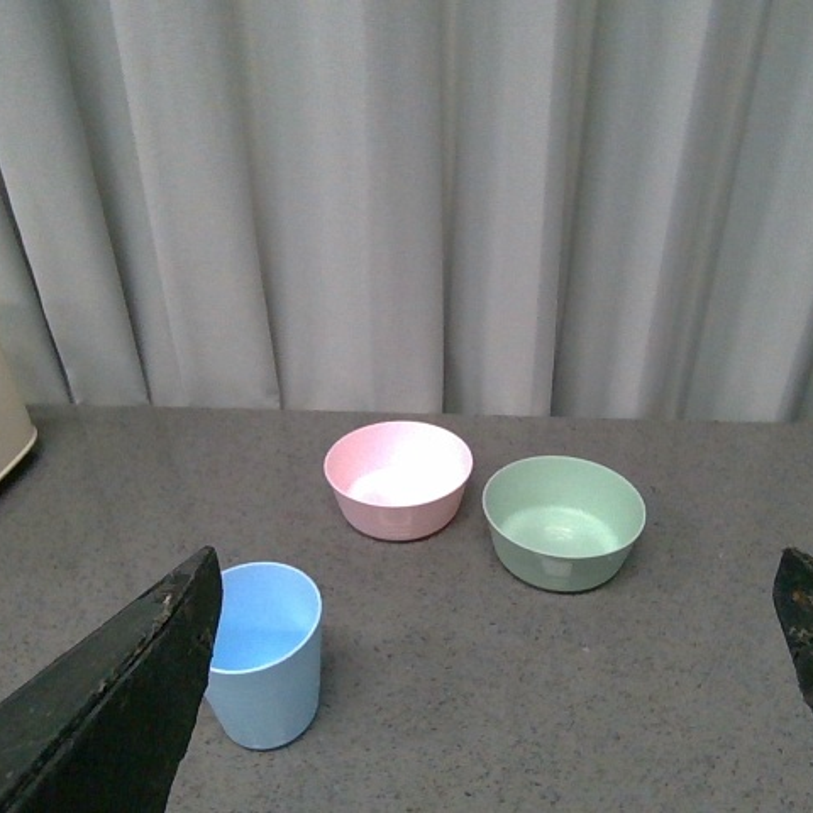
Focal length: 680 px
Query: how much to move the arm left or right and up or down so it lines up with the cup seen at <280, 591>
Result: 9.7 cm to the left, then 22.1 cm down
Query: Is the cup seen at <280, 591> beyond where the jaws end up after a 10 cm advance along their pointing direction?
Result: yes
